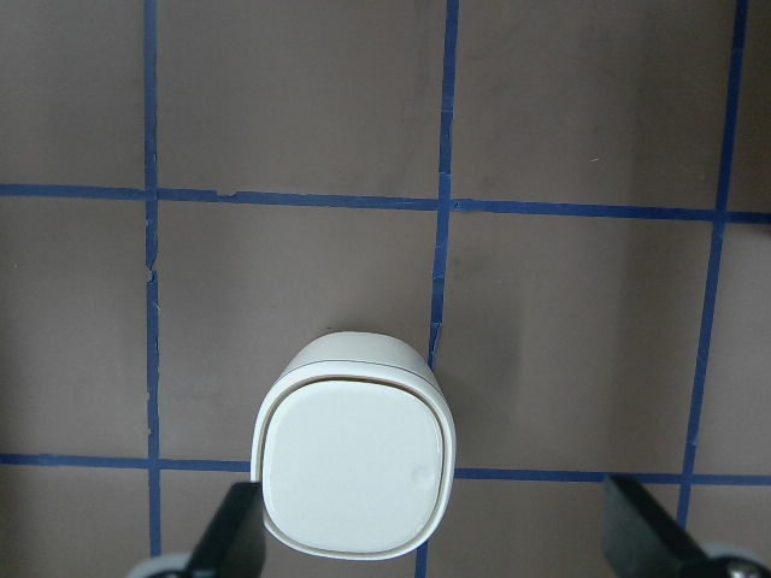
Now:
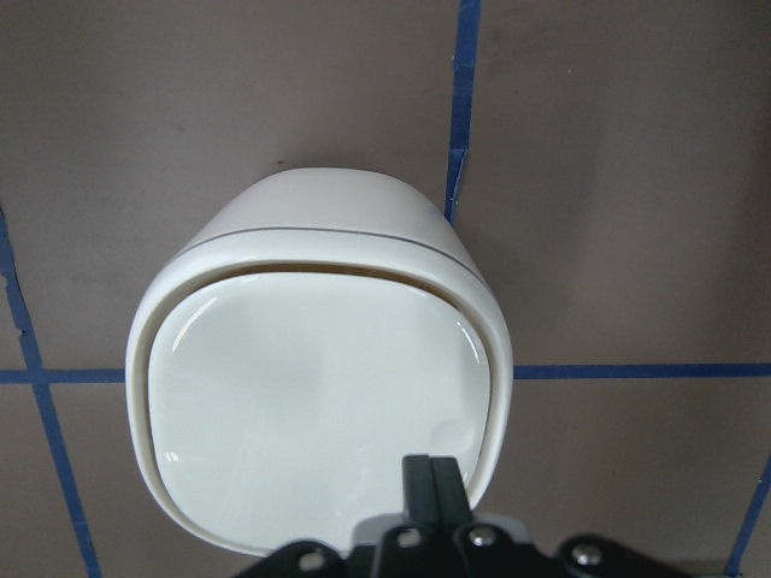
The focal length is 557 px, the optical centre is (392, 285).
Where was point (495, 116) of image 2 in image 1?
[457, 305]
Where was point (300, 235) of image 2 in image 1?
[350, 364]
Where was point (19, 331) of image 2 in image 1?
[149, 431]
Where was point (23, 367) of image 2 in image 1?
[146, 457]
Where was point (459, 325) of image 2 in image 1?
[427, 413]
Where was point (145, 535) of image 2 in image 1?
out of view
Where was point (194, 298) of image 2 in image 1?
[297, 393]
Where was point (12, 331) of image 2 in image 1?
[145, 430]
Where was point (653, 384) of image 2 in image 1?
[575, 486]
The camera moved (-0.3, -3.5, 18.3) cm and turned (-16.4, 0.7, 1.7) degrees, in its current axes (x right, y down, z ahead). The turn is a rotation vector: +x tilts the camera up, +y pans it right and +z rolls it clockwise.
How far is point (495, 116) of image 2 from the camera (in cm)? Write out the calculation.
Match in image 1: (457, 305)
Lens distortion: small
With the camera's turn undone = (457, 305) rotated by (16.4, -0.7, -1.7) degrees = (450, 141)
Disparity in x = 450 - 495 = -45 px
Pixels from centre = 450 - 392 = 58 px
Depth = (focal length * move right - pixels from centre * move ahead) / disparity = (557 * (-0.3) - 58 * 18.3) / (-45) = (-167.1 - 1061.4) / (-45) = -1228.5 / (-45) = 27.3 cm
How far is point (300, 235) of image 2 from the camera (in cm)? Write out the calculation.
Match in image 1: (350, 364)
Lens distortion: small
With the camera's turn undone = (350, 364) rotated by (16.4, -0.7, -1.7) degrees = (343, 205)
Disparity in x = 343 - 300 = 43 px
Pixels from centre = 343 - 392 = -49 px
Depth = (focal length * move right - pixels from centre * move ahead) / disparity = (557 * (-0.3) - (-49) * 18.3) / 43 = (-167.1 - (-896.7)) / 43 = 729.6 / 43 = 17.0 cm
